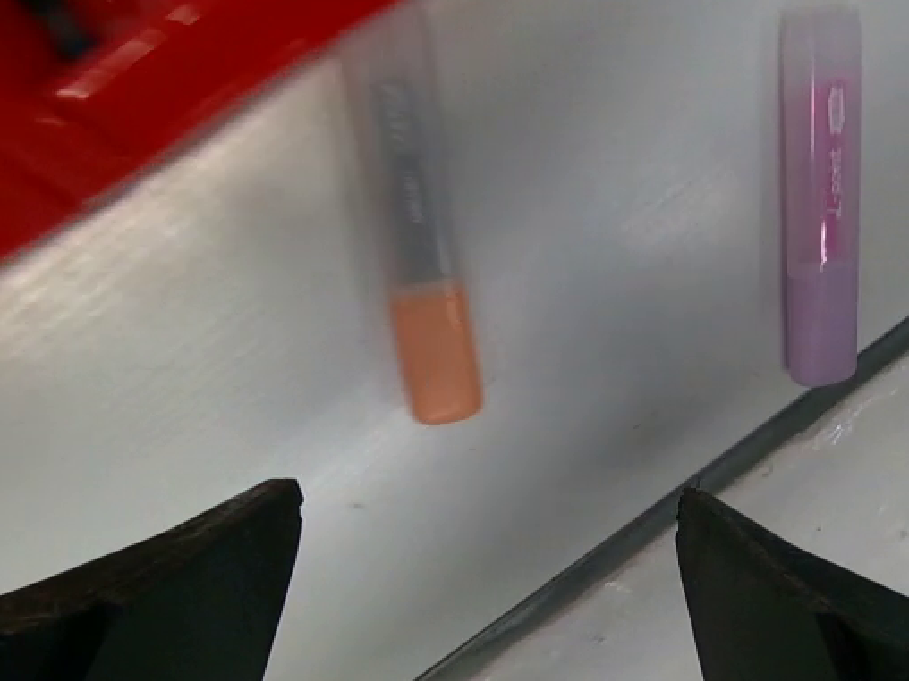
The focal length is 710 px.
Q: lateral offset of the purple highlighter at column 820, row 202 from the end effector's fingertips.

10.4 cm to the right

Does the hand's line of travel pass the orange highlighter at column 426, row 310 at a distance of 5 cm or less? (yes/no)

yes

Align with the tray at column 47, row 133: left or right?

left

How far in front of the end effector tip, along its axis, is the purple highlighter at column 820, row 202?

11.5 cm

